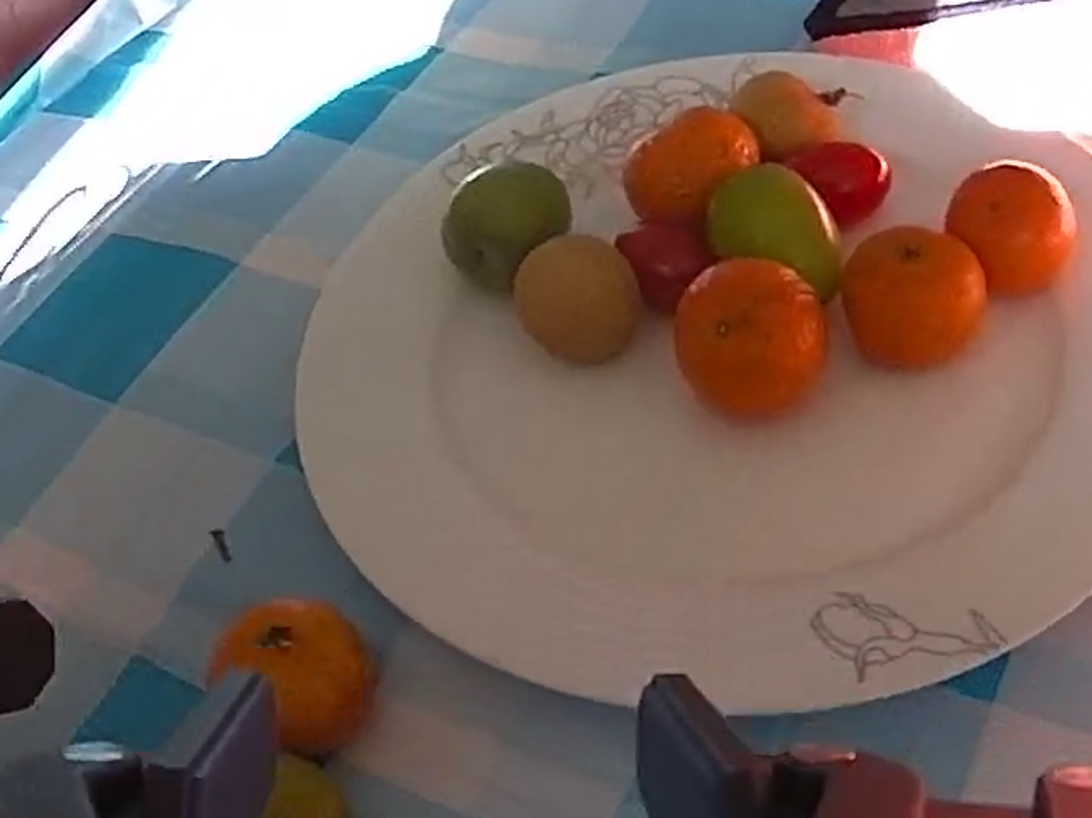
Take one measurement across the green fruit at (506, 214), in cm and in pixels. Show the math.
Physical size ≈ 3.2 cm
Opposite edges: (457, 267), (548, 171)
Size in pixels = sqrt((548 - 457)^2 + (267 - 171)^2) = 132 px
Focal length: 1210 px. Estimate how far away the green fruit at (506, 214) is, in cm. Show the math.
Distance = focal length * physical size / size in pixels = 1210 * 3.2 / 132 = 29.3 cm
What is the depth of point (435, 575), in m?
0.232
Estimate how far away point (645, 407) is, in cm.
25.9
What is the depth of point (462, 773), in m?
0.216
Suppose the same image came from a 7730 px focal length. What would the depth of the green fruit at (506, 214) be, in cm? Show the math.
Distance = focal length * physical size / size in pixels = 7730 * 3.2 / 132 = 187.4 cm
